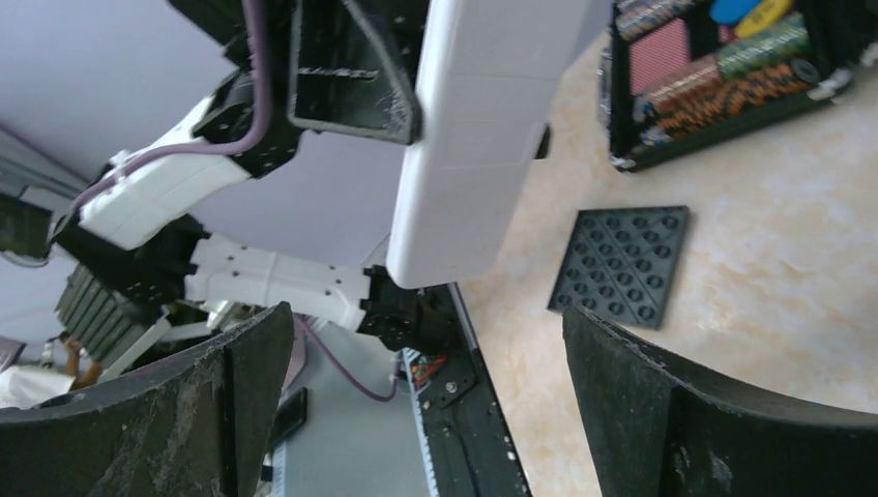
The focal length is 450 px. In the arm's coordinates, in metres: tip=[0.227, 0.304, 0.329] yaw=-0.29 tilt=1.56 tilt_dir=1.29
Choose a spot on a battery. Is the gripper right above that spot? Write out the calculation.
Battery: pixel (788, 78)
Going straight down, the gripper lands at: (742, 474)
Offset right in the image ≈ 0.165 m
Offset up in the image ≈ 0.280 m
Image right, in the arm's axes = (cos(yaw), sin(yaw)) = (cos(-0.29), sin(-0.29)) = (0.958, -0.286)
Image up, in the arm's axes = (-sin(yaw), cos(yaw)) = (0.286, 0.958)
Move = offset right × image right + offset up × image up = 0.165 × (0.958, -0.286) + 0.280 × (0.286, 0.958) = (0.238, 0.221) m
New position = tip + move = (0.227, 0.304) + (0.238, 0.221) = (0.465, 0.525) m
Length of the move = √(0.238² + 0.221²) = 0.325 m
Lined up (within 0.02 m)? 0.325 ≥ 0.02, so no
